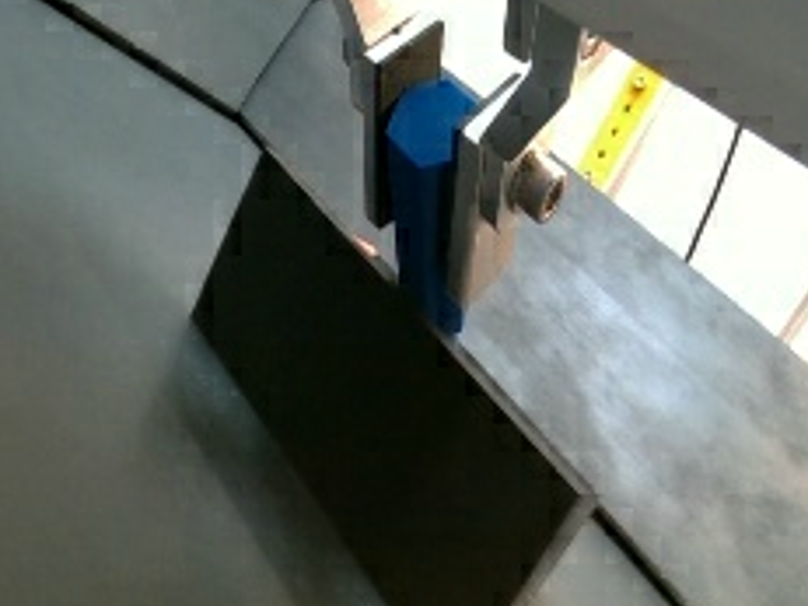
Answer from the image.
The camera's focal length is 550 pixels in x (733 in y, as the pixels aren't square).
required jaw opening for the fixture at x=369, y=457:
5 centimeters
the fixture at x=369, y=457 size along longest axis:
12 centimeters
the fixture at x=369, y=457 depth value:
15 centimeters
